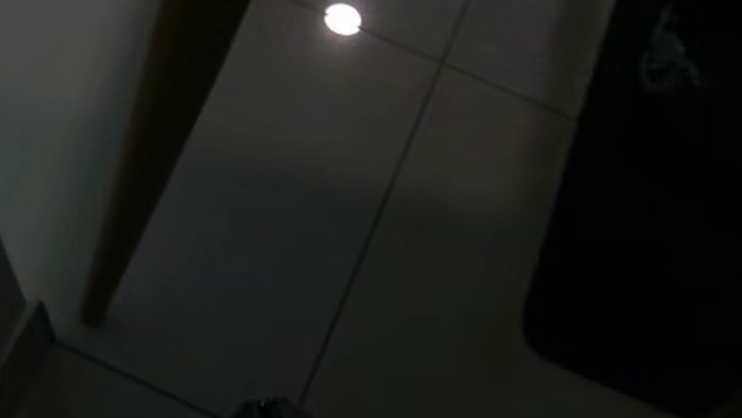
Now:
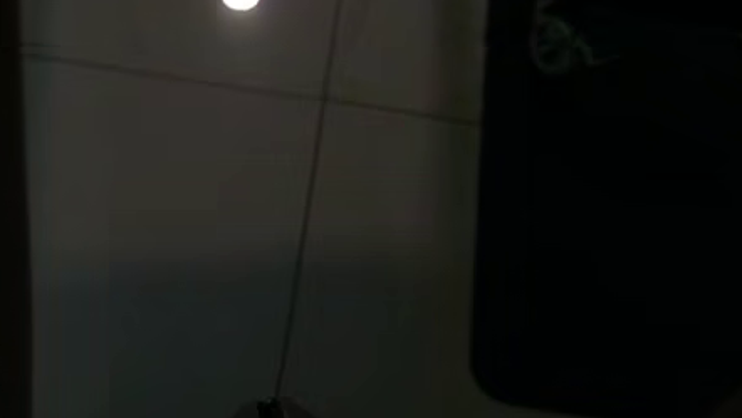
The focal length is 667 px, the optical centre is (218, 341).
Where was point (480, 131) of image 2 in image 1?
[576, 126]
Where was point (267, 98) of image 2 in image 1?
[392, 46]
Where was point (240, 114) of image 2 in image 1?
[365, 53]
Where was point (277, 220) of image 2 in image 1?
[377, 151]
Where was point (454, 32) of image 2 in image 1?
[572, 36]
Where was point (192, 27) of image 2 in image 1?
out of view
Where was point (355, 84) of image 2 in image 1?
[473, 56]
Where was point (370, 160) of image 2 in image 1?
[472, 123]
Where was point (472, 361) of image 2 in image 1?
[524, 317]
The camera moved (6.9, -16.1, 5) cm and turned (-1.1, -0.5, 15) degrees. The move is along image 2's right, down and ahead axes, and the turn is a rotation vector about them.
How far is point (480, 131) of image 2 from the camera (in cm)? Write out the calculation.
Match in image 1: (576, 126)
Lens distortion: small
Without the rotation = (576, 126) rotated by (1.1, 0.5, -15) degrees = (516, 24)
Shift in y = 24 − 131 = -107 px
Pixels from centre = 24 − 341 = -317 px
Depth = (focal length × move down − pixels from centre × move ahead) / shift = (667 × (-16.1) − (-317) × 5) / (-107) = (-10738.7 − (-1585)) / (-107) = -9153.7 / (-107) = 85.5 cm
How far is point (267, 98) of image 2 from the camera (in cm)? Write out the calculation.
Match in image 1: (392, 46)
Lens distortion: small
Without the rotation = (392, 46) rotated by (1.1, 0.5, -15) degrees = (315, -6)
Shift in y = -6 − 98 = -104 px
Pixels from centre = -6 − 341 = -347 px
Depth = (focal length × move down − pixels from centre × move ahead) / shift = (667 × (-16.1) − (-347) × 5) / (-104) = (-10738.7 − (-1735)) / (-104) = -9003.7 / (-104) = 86.6 cm
